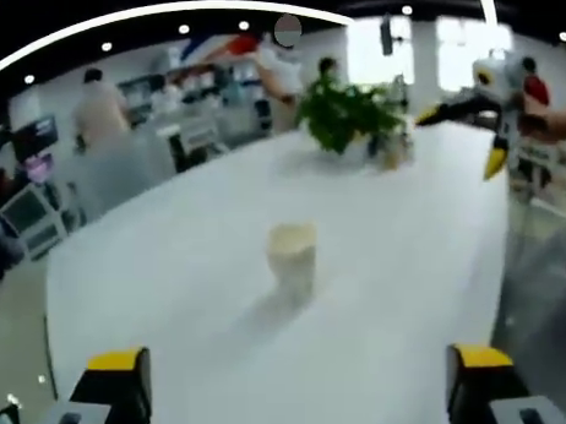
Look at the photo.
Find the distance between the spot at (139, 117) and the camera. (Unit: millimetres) Approximately 4086 mm.
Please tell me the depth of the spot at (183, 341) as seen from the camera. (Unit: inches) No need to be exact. Roughly 14 in.
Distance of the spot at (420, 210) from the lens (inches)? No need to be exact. It's about 23 in away.
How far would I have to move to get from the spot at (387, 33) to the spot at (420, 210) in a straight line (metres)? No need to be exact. Somewhere around 1.97 m.
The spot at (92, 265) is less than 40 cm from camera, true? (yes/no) no
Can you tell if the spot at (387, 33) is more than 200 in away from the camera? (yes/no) no
